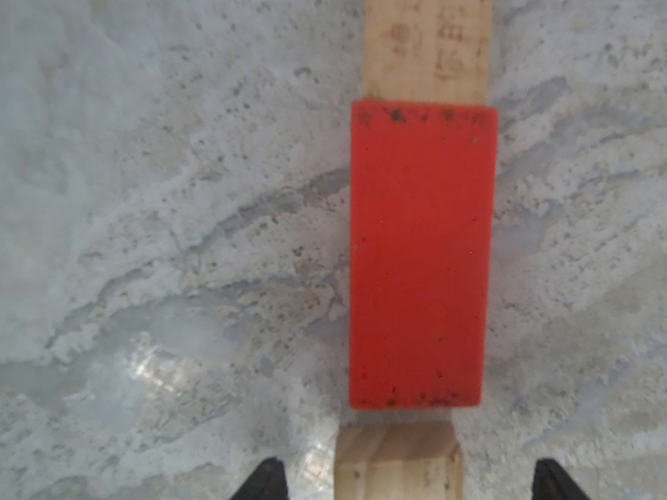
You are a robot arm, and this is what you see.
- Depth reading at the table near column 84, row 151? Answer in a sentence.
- The camera is 10.0 centimeters from the table near column 84, row 151.
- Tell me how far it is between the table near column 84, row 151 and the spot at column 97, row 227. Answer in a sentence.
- I'd say 1.5 centimeters.
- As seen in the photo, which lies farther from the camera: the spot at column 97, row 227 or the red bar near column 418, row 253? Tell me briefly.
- Farther: the spot at column 97, row 227
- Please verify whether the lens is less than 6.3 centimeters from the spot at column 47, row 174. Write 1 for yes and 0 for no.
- 0
